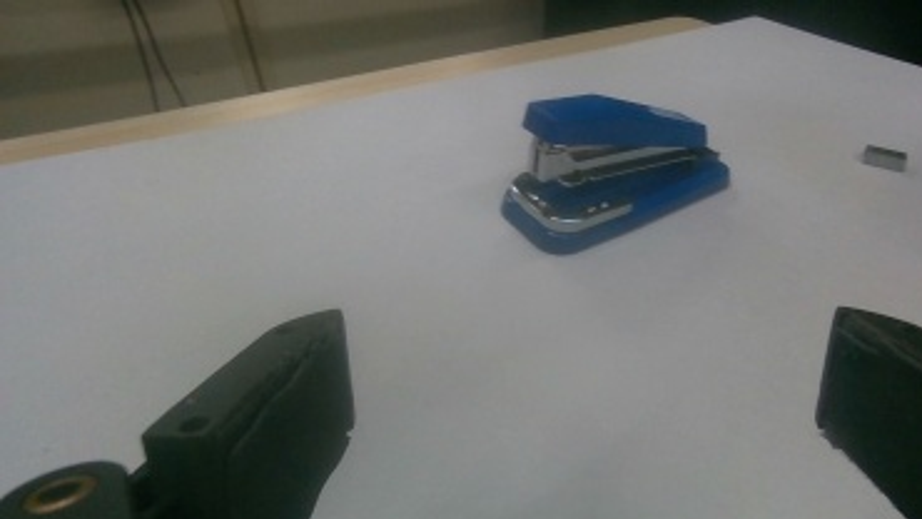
The stapler seen at (626, 163) is roughly 7 cm across.
The stapler seen at (626, 163) sits 28 cm from the camera.
The actual length of the stapler seen at (626, 163) is close to 11 cm.
